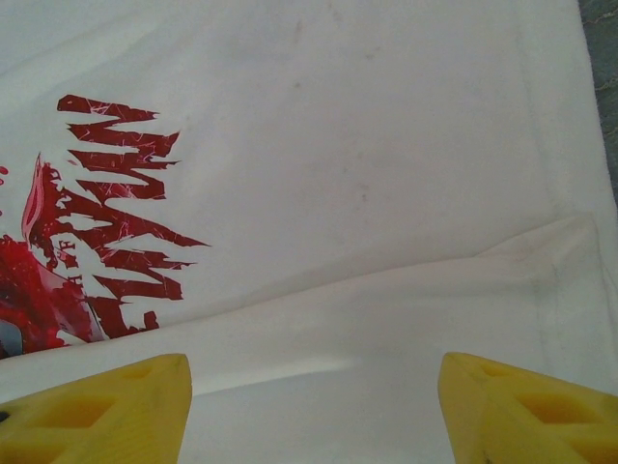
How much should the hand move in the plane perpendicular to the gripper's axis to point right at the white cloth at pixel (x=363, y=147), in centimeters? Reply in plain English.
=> The offset is 2.1cm right and 3.3cm up.
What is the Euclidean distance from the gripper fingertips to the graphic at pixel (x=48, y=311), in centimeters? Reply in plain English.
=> Around 17.4cm, I'd say.
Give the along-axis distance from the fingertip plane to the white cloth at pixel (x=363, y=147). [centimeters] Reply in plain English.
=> About 9.2cm.
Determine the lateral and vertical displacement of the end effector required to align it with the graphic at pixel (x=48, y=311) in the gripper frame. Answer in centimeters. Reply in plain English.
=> The gripper should go 13.9cm left and 5.3cm down.
